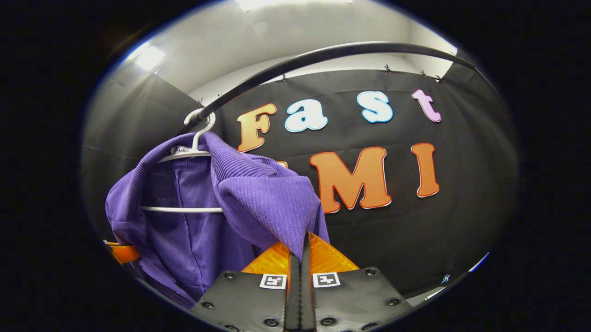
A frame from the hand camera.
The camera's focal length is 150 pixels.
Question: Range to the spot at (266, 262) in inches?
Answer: I'd estimate 3.4 in.

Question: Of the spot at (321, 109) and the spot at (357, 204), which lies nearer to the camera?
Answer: That would be the spot at (357, 204).

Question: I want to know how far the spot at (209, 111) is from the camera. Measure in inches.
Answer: Somewhere near 8.1 in.

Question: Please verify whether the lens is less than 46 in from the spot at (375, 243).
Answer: Yes

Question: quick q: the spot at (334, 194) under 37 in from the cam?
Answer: Yes

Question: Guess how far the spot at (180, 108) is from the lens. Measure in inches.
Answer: 28.0 in from the camera.

